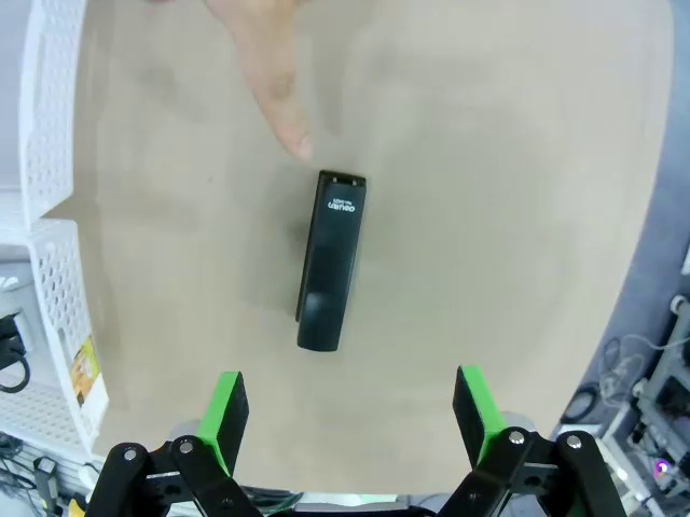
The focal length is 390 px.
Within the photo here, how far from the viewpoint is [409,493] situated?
409 millimetres

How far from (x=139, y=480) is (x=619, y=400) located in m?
2.337

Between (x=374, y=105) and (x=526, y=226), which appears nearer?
(x=374, y=105)

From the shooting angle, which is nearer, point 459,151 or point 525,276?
point 459,151

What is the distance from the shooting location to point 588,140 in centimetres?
26.2

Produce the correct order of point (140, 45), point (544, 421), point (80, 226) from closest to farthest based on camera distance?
point (140, 45) < point (80, 226) < point (544, 421)

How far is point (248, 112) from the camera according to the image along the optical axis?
24.3cm

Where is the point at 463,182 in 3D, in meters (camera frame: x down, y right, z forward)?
(-0.061, 0.082, 0.272)

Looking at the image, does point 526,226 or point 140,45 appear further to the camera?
point 526,226

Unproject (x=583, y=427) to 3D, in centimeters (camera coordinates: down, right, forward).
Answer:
(87.5, 127.5, 174.1)

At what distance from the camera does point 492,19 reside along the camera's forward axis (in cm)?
22.5

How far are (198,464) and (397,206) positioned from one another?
0.226 metres

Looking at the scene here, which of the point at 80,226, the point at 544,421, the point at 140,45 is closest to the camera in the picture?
the point at 140,45

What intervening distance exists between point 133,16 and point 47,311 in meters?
0.216

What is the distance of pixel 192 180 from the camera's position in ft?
0.847

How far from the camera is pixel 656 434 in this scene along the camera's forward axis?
1404 millimetres

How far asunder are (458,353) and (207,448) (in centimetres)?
27.8

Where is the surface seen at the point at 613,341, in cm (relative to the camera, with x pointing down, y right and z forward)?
(35.5, 124.4, 152.8)

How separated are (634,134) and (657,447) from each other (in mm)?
1993

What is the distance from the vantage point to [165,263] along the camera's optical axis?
280mm

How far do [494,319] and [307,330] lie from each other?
0.166 metres

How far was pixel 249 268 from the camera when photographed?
28.7 centimetres

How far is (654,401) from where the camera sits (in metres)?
1.568
